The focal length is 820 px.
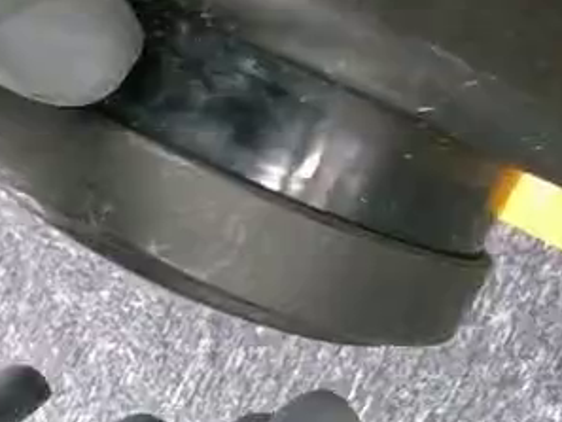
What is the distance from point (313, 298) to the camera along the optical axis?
0.114 meters

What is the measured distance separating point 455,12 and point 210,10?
0.094 feet

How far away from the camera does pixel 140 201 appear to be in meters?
0.108

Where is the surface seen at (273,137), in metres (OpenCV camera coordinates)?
(-0.001, -0.010, 0.107)

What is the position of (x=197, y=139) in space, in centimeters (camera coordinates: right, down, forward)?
(-1.1, -0.9, 10.7)

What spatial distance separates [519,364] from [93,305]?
35.4cm

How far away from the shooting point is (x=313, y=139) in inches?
4.25

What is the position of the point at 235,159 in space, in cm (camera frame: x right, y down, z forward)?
(-0.6, -0.7, 10.8)

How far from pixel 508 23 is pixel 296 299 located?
4.4cm

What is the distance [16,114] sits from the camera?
0.370 feet

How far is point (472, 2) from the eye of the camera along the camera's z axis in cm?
10.1

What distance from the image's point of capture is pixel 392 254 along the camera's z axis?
0.384 feet

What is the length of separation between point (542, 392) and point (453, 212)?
16.99 inches

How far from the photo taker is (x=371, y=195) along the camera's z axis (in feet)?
0.372

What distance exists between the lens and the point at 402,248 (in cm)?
11.8

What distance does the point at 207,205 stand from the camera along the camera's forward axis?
0.107 m

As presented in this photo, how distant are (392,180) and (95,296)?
2.051ft
